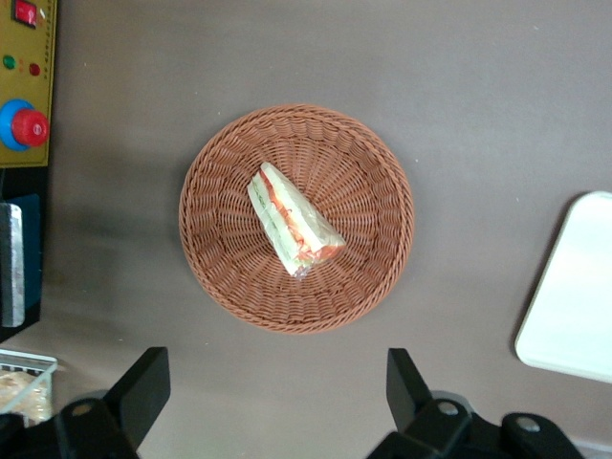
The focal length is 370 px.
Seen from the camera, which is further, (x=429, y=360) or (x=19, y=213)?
(x=429, y=360)

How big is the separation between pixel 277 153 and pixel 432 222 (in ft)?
0.76

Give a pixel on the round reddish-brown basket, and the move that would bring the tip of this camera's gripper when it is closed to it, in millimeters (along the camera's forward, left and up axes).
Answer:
(368, 185), offset (328, -92, 117)

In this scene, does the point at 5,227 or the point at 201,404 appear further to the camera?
the point at 201,404

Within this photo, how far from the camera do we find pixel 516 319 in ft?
1.79

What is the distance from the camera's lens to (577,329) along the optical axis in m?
0.54

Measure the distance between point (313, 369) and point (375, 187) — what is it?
0.981 feet

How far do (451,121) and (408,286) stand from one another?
23.3 centimetres

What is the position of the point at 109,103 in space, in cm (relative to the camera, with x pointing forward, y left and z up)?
(48.8, 26.4, 17.3)

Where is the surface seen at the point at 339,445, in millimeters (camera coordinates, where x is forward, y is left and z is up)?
(614, -52, -351)

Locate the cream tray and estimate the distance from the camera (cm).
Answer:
(573, 296), 52.9 cm

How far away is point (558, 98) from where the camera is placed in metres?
0.47

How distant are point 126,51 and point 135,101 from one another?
2.43 inches

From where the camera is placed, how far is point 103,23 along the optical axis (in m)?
0.46

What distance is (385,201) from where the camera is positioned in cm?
47.9

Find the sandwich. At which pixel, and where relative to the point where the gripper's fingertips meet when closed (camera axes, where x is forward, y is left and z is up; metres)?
[292, 221], offset (0.251, 0.006, 0.067)

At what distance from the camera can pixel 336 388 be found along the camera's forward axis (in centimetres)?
58.7

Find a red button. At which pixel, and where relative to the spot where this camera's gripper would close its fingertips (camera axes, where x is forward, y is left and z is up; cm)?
(31,127), offset (26.4, 30.9, 17.6)

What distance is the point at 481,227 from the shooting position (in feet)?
1.68

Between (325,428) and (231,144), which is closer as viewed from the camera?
(231,144)

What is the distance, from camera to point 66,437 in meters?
0.09
